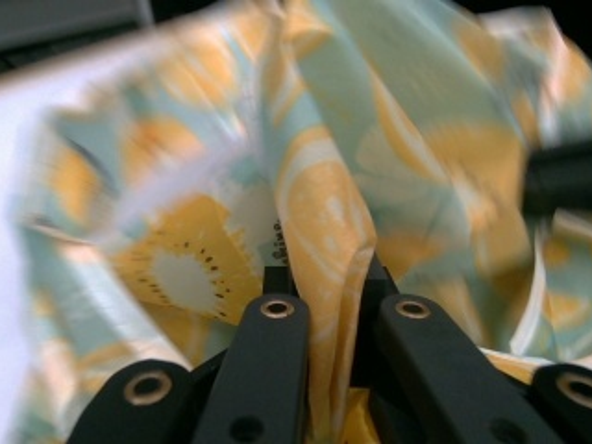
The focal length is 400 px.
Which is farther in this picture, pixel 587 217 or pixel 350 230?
pixel 587 217

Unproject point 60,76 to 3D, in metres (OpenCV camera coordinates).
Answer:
(-0.200, -0.123, 0.332)

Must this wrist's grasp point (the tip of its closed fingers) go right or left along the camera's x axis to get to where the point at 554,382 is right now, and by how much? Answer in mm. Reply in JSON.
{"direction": "right", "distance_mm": 31}

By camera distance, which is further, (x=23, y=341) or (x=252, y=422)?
(x=23, y=341)

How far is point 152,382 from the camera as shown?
0.057m

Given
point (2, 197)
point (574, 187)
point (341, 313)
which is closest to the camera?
point (341, 313)

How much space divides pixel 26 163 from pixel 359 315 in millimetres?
263

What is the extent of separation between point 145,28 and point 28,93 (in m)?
1.441

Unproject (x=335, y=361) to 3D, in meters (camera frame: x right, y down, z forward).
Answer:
(0.007, 0.026, 0.076)

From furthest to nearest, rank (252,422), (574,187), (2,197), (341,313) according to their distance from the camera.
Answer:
(2,197), (574,187), (341,313), (252,422)

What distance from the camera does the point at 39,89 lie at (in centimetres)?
31.7

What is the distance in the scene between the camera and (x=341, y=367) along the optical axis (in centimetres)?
7.5

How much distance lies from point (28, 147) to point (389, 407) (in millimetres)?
290

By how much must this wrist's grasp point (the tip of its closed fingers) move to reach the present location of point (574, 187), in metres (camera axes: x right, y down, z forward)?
(0.111, -0.022, 0.057)

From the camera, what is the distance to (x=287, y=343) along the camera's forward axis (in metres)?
0.062

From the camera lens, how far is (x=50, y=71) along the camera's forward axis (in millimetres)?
338

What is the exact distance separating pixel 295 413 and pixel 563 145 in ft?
0.609

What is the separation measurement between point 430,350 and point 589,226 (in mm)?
156

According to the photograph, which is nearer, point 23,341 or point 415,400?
point 415,400

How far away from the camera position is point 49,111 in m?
0.295

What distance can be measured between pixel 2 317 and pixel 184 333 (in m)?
0.093

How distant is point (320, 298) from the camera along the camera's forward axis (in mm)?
80

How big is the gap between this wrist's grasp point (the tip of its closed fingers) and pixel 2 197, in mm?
218

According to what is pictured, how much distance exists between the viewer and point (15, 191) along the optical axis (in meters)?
0.236

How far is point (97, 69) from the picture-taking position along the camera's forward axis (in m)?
0.342

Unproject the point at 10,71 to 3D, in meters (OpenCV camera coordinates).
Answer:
(-1.137, -0.600, 1.544)

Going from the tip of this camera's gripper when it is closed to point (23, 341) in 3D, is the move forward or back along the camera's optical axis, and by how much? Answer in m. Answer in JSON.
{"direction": "forward", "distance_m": 0.059}
